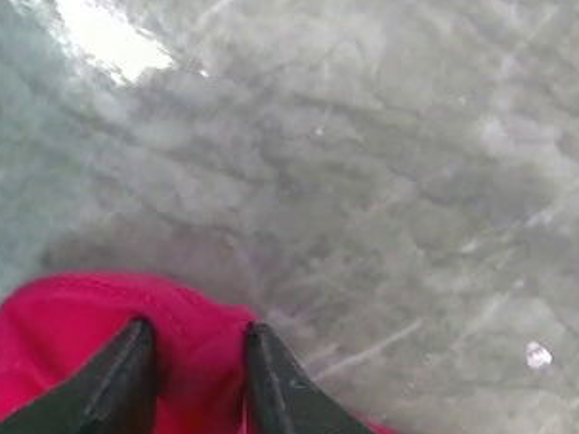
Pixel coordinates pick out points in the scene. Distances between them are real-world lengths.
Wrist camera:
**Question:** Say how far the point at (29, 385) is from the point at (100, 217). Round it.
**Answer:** My estimate is 4 cm.

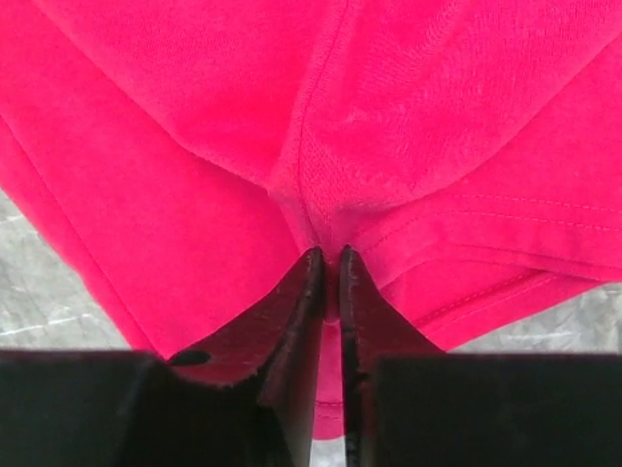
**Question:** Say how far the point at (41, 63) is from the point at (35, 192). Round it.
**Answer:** My estimate is 4 cm.

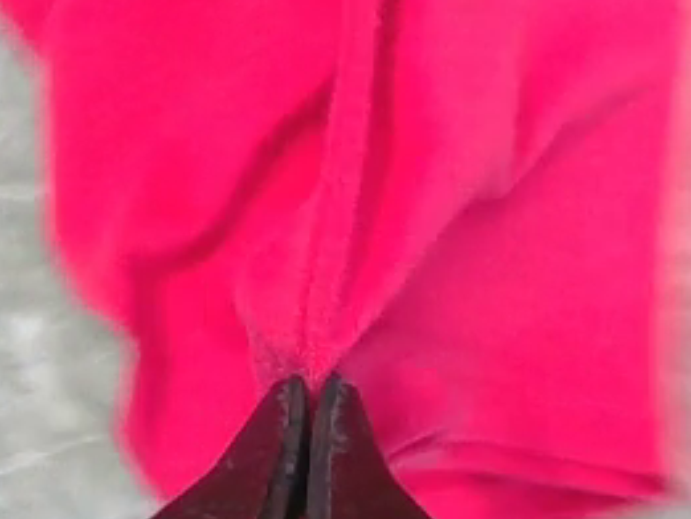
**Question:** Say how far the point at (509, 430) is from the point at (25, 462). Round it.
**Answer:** My estimate is 13 cm.

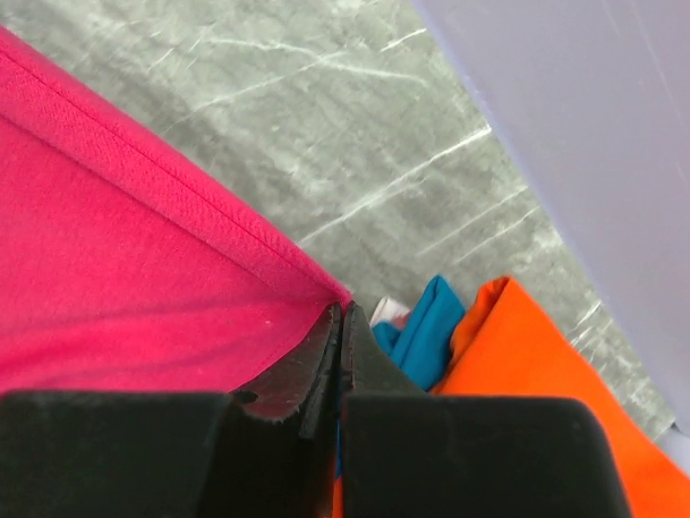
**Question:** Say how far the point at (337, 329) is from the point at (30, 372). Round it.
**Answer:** My estimate is 11 cm.

